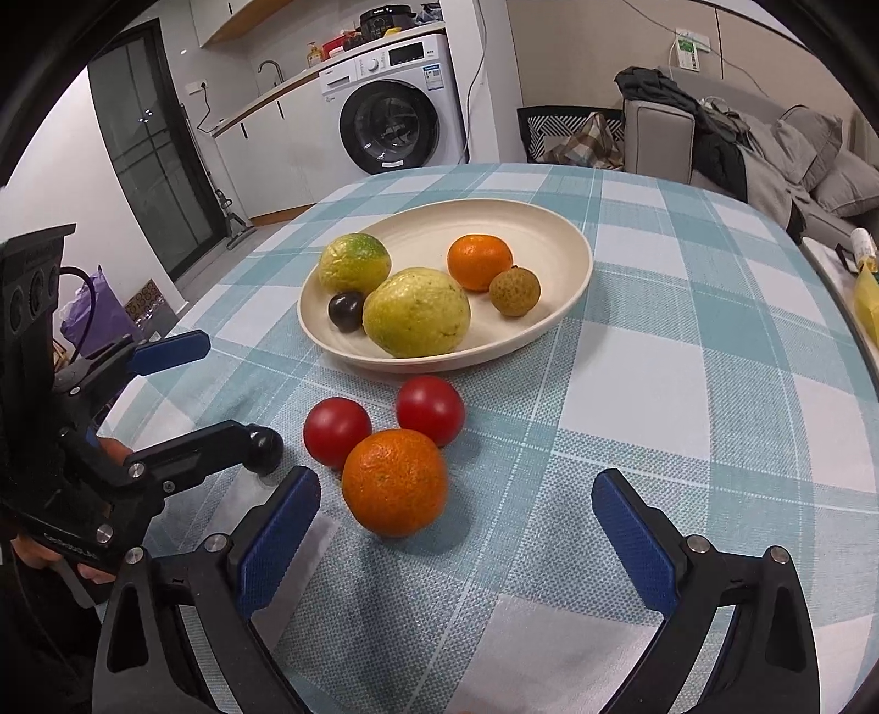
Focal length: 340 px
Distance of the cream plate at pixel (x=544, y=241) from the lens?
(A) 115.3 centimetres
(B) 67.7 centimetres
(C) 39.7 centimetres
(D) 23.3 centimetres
(D)
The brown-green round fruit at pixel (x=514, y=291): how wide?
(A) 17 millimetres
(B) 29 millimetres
(B)
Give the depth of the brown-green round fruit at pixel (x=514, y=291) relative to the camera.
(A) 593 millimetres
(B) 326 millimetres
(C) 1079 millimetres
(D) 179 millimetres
(D)
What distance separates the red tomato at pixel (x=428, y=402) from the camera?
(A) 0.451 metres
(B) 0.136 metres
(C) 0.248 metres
(B)
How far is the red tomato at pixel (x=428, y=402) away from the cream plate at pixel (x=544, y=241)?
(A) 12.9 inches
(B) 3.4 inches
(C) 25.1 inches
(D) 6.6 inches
(D)
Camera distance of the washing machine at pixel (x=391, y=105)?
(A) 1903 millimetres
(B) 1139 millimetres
(B)
